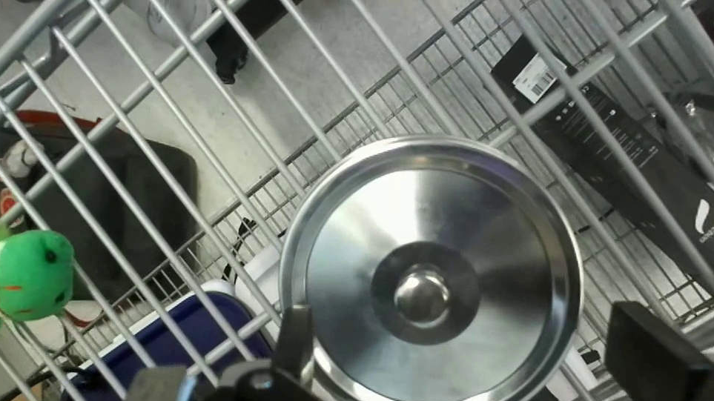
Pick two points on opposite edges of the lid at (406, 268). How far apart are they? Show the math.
Actual size: about 10.4 cm
Edge pixels: (296, 216), (567, 346)
Size in pixels = sqrt((567 - 296)^2 + (346 - 216)^2) = 301 px
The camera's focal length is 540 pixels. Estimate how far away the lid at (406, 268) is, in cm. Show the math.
Depth = focal length * actual size / size in pixels = 540 * 10.4 / 301 = 18.7 cm
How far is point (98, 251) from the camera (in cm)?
88.0
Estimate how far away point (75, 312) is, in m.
1.054
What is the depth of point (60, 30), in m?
0.230
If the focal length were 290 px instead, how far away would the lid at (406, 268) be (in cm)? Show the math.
Depth = focal length * actual size / size in pixels = 290 * 10.4 / 301 = 10.0 cm
